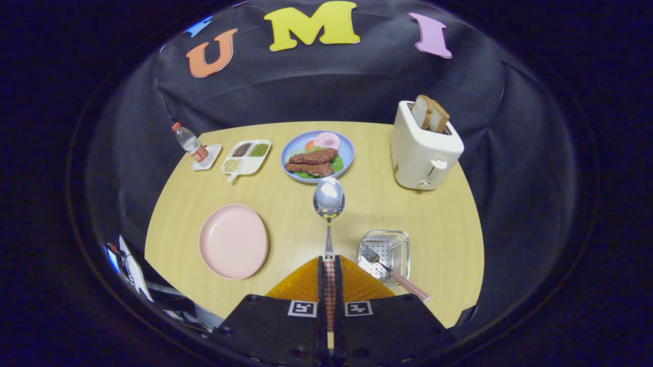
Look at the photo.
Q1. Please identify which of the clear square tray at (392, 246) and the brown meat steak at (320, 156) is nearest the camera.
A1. The clear square tray.

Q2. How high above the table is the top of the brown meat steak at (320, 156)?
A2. 43 millimeters.

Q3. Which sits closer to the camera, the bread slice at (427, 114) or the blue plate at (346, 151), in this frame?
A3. The bread slice.

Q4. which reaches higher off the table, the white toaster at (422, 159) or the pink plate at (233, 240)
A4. The white toaster.

